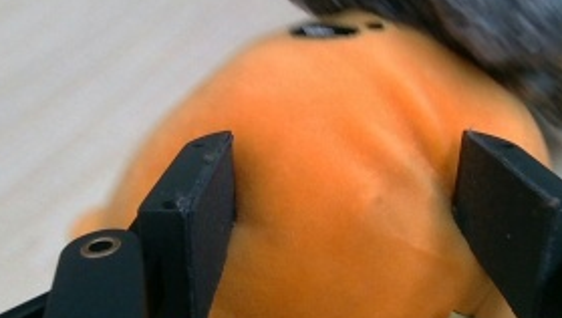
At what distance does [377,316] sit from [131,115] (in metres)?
0.182

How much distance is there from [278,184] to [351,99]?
2.8 cm

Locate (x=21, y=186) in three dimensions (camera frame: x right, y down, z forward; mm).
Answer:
(-119, 12, 209)

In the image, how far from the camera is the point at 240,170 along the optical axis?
0.094 meters

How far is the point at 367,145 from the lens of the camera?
9.8 centimetres

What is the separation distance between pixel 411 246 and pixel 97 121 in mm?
189

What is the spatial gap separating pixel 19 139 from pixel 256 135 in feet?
0.597

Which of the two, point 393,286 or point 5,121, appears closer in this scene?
point 393,286

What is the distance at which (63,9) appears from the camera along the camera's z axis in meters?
0.291

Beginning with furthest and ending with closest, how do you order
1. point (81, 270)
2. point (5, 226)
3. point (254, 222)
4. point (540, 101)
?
point (5, 226) → point (540, 101) → point (254, 222) → point (81, 270)

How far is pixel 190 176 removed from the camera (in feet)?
0.256

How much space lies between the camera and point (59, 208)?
20.1 cm

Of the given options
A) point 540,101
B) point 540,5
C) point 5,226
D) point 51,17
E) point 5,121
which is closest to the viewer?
point 540,5

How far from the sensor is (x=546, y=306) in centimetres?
6.5

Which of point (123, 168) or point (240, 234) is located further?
point (123, 168)

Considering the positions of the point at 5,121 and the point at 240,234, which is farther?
the point at 5,121

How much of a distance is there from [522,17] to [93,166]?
0.623 ft

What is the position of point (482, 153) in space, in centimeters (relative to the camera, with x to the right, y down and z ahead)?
(3.9, -0.1, 8.2)

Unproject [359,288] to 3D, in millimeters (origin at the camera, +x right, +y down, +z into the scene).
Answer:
(16, 27, 92)

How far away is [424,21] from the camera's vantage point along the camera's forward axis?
0.419ft

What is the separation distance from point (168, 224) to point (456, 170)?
0.195ft

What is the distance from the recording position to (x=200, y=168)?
0.080 meters

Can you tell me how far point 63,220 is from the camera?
0.648ft
